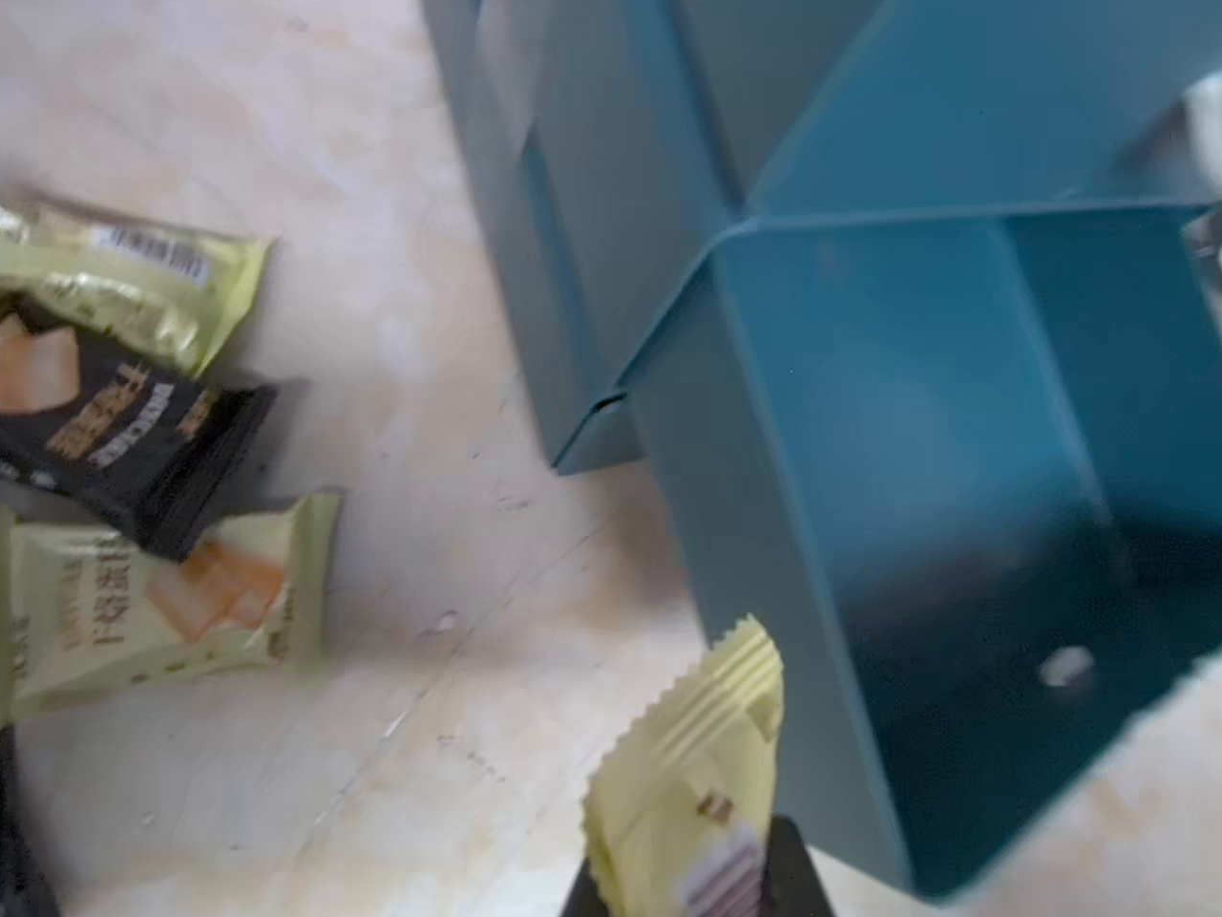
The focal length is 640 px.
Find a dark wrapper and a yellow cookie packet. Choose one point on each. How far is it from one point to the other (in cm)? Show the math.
Dark wrapper: pixel (22, 395), depth ~ 16.6 cm
Yellow cookie packet: pixel (85, 614), depth ~ 16.9 cm
Difference in the image plane ~ 5.5 cm
Depth difference = 16.9 - 16.6 = 0.3 cm
Total distance = sqrt(difference in the image plane**2 + depth difference**2) = sqrt(5.5**2 + 0.3**2) = 5.5 cm
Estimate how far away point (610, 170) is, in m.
0.145
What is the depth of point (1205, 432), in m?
0.218
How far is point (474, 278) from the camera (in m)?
0.251
